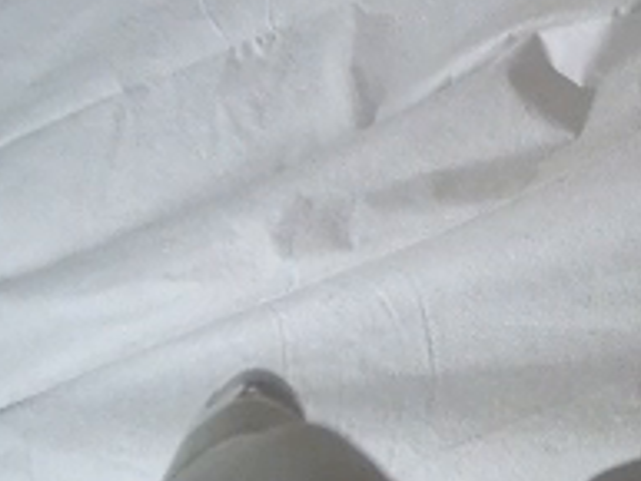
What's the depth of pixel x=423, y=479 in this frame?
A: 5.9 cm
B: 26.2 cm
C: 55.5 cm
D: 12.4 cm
C
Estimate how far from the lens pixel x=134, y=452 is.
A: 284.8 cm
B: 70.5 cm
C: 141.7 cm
B
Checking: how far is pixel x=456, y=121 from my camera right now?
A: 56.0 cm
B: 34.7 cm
A
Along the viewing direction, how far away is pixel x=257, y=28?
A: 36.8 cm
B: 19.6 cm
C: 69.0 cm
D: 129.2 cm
C
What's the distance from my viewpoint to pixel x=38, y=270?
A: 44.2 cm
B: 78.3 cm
B
